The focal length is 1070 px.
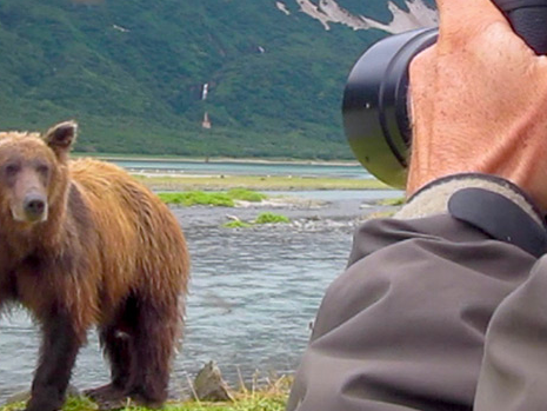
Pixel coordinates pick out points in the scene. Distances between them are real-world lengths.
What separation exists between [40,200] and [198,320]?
329cm

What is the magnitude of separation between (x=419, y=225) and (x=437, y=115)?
25 cm

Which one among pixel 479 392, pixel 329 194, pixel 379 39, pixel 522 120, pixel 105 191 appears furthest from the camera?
pixel 329 194

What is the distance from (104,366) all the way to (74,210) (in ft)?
6.27

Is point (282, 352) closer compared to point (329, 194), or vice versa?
point (282, 352)

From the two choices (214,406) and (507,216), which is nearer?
(507,216)

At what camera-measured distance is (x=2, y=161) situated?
605 centimetres

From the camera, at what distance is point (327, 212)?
77.8 feet

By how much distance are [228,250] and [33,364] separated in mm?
6981

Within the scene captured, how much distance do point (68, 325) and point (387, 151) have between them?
444 cm

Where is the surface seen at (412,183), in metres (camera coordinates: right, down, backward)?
(0.17, -0.03, -1.32)

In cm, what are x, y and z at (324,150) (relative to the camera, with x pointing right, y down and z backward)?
(352, -385, -7450)

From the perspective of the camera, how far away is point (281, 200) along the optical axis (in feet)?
90.4

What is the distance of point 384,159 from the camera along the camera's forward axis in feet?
5.45

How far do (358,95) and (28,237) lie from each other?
4434 mm

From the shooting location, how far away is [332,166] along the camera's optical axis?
69.3m

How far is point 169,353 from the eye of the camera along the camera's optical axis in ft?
22.1

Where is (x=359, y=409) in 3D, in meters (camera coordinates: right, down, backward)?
(0.07, 0.17, -0.89)

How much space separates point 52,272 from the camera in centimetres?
590

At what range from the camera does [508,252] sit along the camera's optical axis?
1.04 metres

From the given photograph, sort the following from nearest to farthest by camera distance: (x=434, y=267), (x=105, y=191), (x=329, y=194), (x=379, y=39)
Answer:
(x=434, y=267)
(x=379, y=39)
(x=105, y=191)
(x=329, y=194)

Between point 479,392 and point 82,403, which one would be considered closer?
point 479,392

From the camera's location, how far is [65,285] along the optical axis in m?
5.91
